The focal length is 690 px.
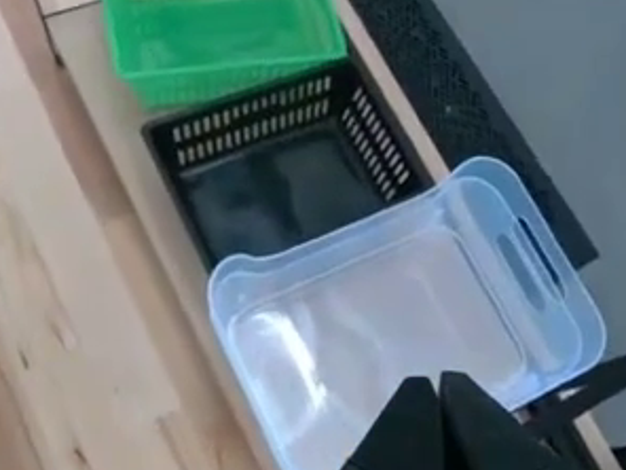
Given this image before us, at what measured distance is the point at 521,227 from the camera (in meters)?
0.416

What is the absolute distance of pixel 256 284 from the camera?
1.404ft

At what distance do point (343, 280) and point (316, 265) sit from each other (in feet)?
0.126

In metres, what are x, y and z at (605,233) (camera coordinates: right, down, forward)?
(0.679, -0.002, 1.542)

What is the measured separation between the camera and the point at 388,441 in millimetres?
78

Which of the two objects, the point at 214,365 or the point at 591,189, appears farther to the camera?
the point at 591,189

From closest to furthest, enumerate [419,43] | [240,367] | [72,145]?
[240,367], [72,145], [419,43]

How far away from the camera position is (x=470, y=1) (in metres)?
1.742

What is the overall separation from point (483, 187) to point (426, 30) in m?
0.606

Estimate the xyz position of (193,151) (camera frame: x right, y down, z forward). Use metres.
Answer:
(-0.081, -0.056, 0.482)

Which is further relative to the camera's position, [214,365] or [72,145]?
[72,145]

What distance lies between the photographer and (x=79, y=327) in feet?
1.601

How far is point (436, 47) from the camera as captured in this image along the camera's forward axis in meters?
0.959

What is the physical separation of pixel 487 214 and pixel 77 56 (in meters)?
0.316

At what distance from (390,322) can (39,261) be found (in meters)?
0.255

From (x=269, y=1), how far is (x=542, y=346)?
1.111 feet

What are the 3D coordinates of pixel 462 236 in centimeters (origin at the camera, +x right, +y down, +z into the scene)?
(10.2, 0.1, 46.1)

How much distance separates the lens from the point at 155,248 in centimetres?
47.5

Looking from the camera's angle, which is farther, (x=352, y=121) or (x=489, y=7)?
(x=489, y=7)

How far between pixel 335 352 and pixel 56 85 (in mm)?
305

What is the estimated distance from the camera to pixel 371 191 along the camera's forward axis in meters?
0.516

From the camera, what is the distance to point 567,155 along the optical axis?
1.607m

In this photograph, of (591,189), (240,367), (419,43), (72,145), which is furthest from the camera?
(591,189)
